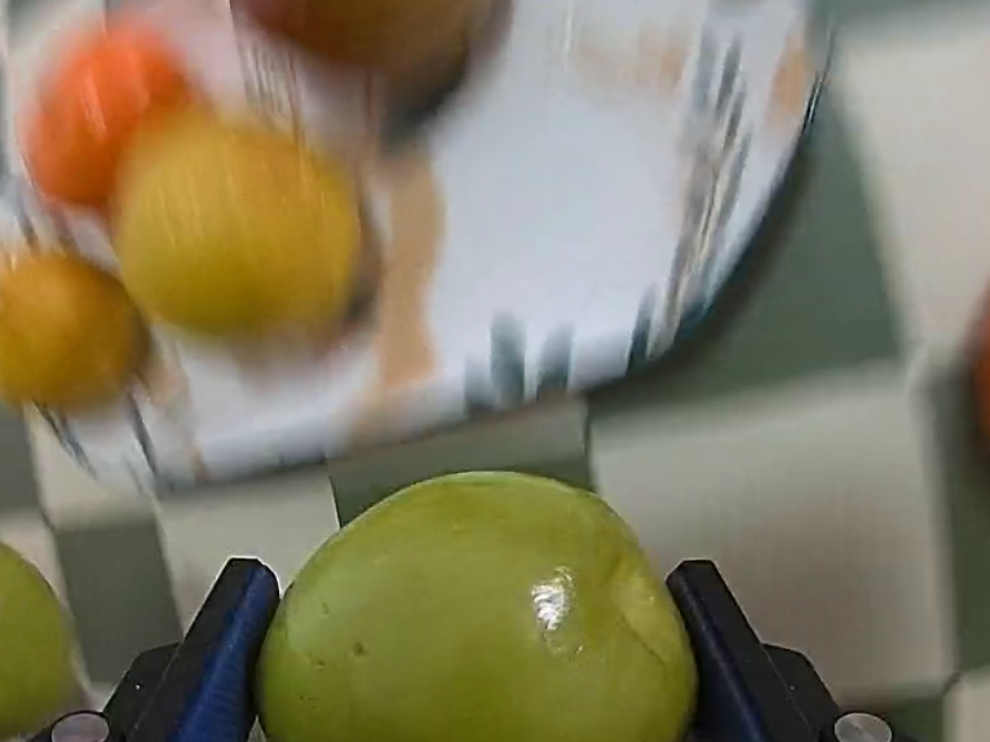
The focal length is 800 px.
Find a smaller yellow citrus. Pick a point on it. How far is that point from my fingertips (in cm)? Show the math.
Where the fingertips would meet: at (474, 588), depth: about 12.9 cm
Smaller yellow citrus: at (239, 235), depth: about 16.5 cm
Ahead = object depth - fingertip depth = 16.5 - 12.9 = 3.6 cm
Right of the fingertips: about -5.0 cm
Down from the fingertips: about -6.5 cm
Straight-line distance = sqrt(ahead^2 + right^2 + down^2) = sqrt(3.6^2 + (-5.0)^2 + (-6.5)^2) = 9.0 cm
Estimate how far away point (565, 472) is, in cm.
19.4
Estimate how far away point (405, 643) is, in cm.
7.6
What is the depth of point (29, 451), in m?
0.303
